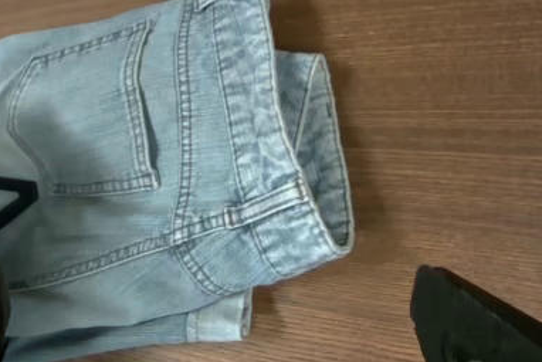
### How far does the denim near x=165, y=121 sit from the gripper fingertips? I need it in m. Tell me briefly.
Estimated at 0.224 m.

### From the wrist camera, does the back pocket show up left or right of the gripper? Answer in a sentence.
I'm going with left.

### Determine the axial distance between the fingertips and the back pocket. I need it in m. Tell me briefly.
Around 0.241 m to go.

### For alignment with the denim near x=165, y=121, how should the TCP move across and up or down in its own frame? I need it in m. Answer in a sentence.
You'd move 0.038 m to the left and 0.061 m down.

